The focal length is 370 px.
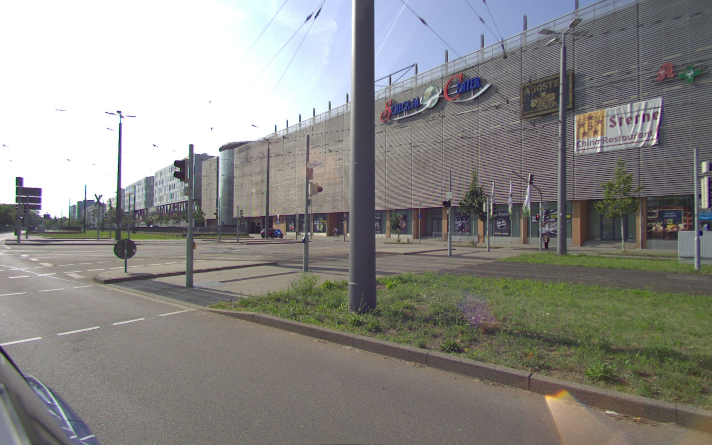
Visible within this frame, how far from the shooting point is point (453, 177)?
159 ft

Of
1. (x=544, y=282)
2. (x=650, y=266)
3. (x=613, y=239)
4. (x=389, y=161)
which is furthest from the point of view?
(x=389, y=161)

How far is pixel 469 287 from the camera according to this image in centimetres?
954

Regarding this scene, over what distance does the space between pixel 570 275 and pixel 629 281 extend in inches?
65.1

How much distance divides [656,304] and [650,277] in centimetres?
632

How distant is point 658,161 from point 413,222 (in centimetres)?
2847

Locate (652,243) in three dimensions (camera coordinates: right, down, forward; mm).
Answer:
(26913, 1948, 32977)

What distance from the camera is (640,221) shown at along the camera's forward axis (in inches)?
1318

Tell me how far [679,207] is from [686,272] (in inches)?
955

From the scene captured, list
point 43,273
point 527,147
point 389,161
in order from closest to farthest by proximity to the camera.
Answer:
point 43,273
point 527,147
point 389,161

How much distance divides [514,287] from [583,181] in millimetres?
34017

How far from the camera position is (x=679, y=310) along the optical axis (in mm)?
6890

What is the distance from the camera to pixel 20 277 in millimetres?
11584

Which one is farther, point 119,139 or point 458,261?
point 119,139

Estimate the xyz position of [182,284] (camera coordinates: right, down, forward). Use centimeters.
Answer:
(-448, 164, 985)

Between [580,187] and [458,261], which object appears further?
[580,187]

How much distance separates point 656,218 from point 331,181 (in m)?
48.4

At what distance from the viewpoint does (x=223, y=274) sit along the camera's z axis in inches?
467

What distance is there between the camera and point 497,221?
117 feet

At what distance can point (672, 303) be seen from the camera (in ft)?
24.3

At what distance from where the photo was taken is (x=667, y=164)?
31793 millimetres

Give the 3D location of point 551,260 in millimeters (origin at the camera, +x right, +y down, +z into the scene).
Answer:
(10063, 1927, 18538)

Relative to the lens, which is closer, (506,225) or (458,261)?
(458,261)
